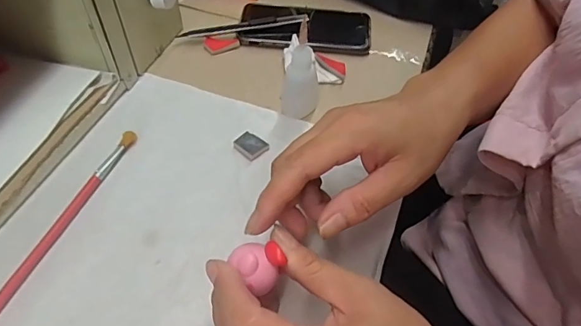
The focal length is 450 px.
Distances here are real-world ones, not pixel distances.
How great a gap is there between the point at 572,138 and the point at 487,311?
156 millimetres

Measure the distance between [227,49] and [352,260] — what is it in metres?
0.258

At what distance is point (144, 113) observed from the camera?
0.390 m

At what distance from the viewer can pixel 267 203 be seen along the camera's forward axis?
0.800 feet

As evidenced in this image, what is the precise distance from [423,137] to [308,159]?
0.071m

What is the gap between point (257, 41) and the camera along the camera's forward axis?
1.486 feet

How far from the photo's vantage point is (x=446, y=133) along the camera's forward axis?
274 mm

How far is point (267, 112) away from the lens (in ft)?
1.295

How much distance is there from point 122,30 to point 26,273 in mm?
207

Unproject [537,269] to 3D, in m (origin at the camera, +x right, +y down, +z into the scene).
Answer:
(0.181, 0.078, 0.323)

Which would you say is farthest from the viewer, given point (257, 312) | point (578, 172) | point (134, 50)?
point (134, 50)

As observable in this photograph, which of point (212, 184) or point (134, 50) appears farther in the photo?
point (134, 50)

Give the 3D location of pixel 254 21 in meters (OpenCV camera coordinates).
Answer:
(-0.037, -0.145, 0.460)

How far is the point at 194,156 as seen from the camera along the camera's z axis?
1.200 feet

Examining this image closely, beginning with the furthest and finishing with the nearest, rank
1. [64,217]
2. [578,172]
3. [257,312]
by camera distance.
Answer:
[64,217] → [578,172] → [257,312]

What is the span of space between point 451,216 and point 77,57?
0.366 m

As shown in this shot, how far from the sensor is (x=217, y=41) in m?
0.455

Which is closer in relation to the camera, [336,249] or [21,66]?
[336,249]

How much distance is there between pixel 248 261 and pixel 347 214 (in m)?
0.063

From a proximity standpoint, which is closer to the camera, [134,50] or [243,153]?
[243,153]

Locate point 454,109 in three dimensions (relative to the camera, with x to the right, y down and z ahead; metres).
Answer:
(0.104, -0.034, 0.283)

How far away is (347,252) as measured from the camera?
30.6 centimetres

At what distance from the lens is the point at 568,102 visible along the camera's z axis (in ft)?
1.005
